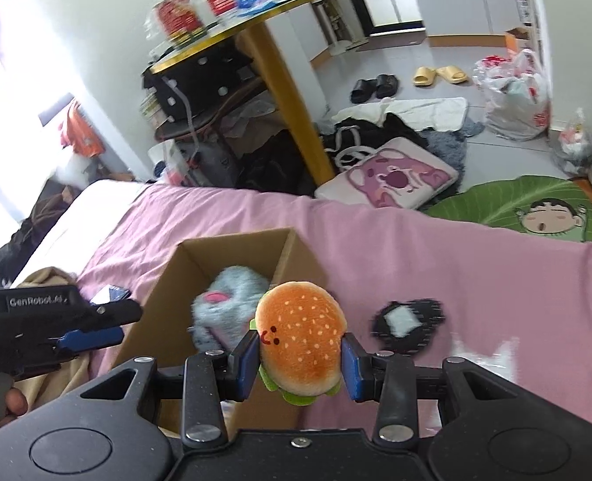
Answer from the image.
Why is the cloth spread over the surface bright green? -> It isn't green; the cloth is pink.
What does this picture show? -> A black gripper holds a soft burger-shaped toy above a pink cloth, near an open cardboard box, with a cluttered room in the background.
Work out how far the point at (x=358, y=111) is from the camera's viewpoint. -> About 1503mm
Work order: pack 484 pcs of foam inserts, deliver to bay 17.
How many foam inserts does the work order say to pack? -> 484 pcs
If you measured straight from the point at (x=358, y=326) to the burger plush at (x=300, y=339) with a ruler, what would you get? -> About 178mm
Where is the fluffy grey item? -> It is inside the open cardboard box.
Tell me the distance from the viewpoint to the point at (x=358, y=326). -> About 290mm
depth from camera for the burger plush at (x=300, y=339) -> About 125mm
